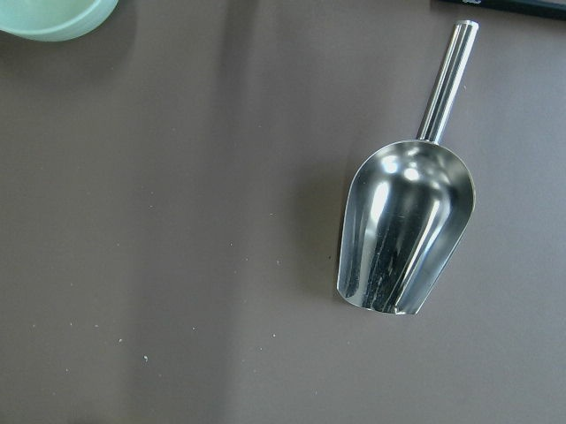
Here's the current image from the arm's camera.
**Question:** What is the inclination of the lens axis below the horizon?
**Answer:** 89°

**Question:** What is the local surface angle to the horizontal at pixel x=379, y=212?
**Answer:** 11°

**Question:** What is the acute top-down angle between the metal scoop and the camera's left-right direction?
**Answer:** 81°

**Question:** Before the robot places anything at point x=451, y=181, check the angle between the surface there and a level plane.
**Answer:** 38°

